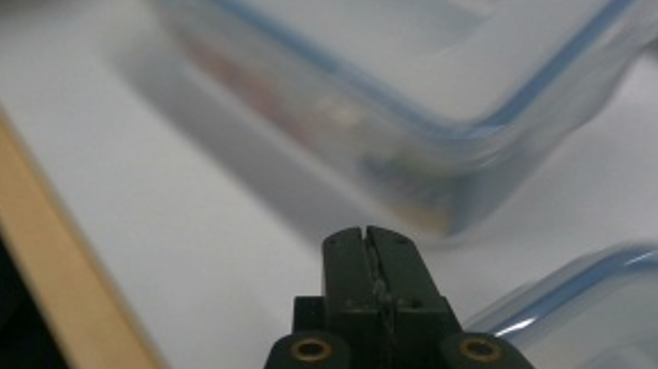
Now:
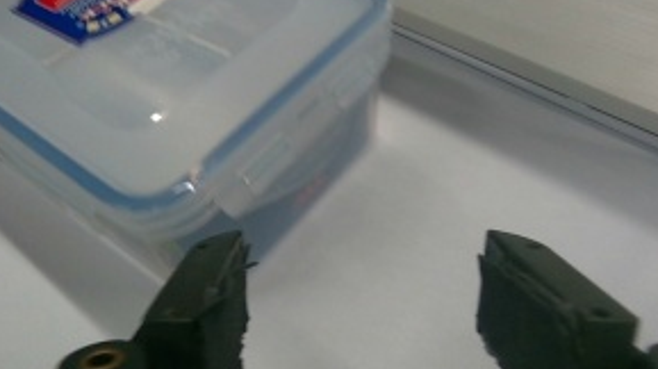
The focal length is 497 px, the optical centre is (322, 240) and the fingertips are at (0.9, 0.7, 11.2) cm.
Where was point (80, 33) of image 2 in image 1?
out of view
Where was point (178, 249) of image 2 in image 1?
[470, 187]
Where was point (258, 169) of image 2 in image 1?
[563, 105]
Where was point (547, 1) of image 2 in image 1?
out of view
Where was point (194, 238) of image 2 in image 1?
[488, 175]
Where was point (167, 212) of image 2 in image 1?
[476, 145]
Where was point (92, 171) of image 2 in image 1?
[391, 95]
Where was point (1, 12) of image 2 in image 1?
out of view
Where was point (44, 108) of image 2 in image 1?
[326, 26]
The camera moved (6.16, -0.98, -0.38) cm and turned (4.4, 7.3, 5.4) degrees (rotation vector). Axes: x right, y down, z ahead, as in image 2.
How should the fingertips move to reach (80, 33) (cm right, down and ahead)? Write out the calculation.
In image 1: out of view, so can't triangulate
Estimated depth ≈ 16.6 cm
Right of the camera = (x - centre x) × depth / focal length = (80 - 322) × 16.6 / 497 = -8.1 cm
Down from the camera = (y - centre y) × depth / focal length = (33 - 240) × 16.6 / 497 = -6.9 cm
From the fingertips = (right, down, depth) - fingertips = (-8.1, -6.9, 16.6) - (0.9, 0.7, 11.2) = (-9.0, -7.6, 5.4) cm
Between the fingers? no
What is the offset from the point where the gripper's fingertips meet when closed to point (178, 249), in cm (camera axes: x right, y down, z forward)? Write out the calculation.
In image 1: (470, 187)
Lens distortion: small
Corrected for the turn = (470, 187) rotated by (-4.4, -7.3, -5.4) degrees = (399, 216)
Parallax in x = 399 - 178 = 221 px
Pixels from centre = 399 - 322 = 77 px
Depth = (focal length × move right - pixels from centre × move ahead) / parallax = (497 × 6.16 - 77 × (-0.38)) / 221 = (3061.52 - (-29.26)) / 221 = 3090.78 / 221 = 14.0 cm
Right of the camera = (x - centre x) × depth / focal length = (178 - 322) × 14.0 / 497 = -4.1 cm
Down from the camera = (y - centre y) × depth / focal length = (249 - 240) × 14.0 / 497 = 0.3 cm
From the fingertips = (right, down, depth) - fingertips = (-4.1, 0.3, 14.0) - (0.9, 0.7, 11.2) = (-5.0, -0.4, 2.8) cm
Between the fingers? no
